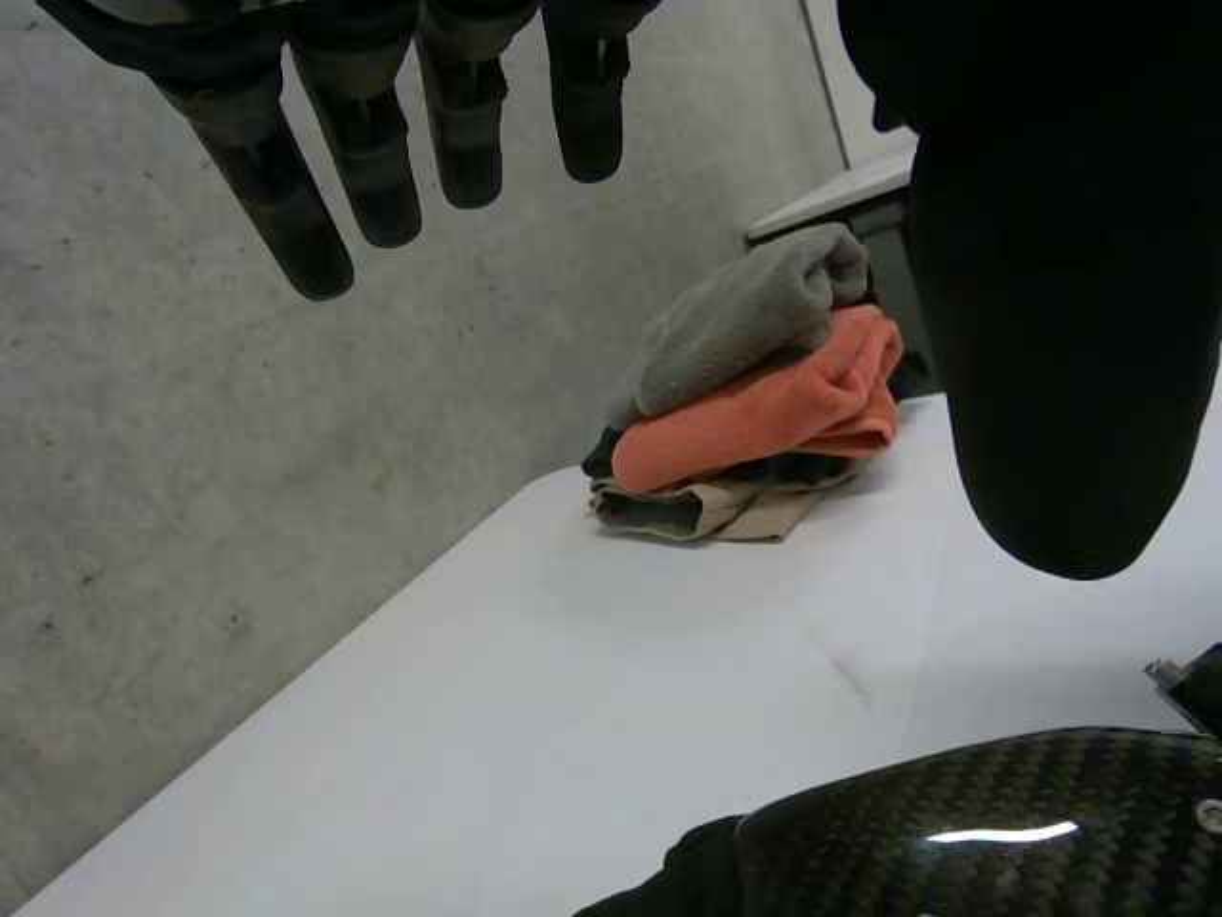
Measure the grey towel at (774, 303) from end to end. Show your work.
Real size ≈ 20.8 cm
Edges: (630, 365), (865, 265)
Size in pixels = √((865 − 630)² + (365 − 265)²) = 255 px
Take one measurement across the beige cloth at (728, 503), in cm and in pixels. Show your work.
Real size ≈ 4.8 cm
Edges: (727, 477), (731, 538)
Size in pixels = √((731 − 727)² + (538 − 477)²) = 61 px
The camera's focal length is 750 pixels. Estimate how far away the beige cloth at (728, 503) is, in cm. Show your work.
Depth = focal length × real size ÷ size in pixels = 750 × 4.8 ÷ 61 = 59.0 cm
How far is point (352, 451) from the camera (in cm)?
76.6
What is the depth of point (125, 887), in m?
0.470
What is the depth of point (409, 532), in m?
0.811
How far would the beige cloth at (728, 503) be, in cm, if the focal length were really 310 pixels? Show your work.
Depth = focal length × real size ÷ size in pixels = 310 × 4.8 ÷ 61 = 24.4 cm
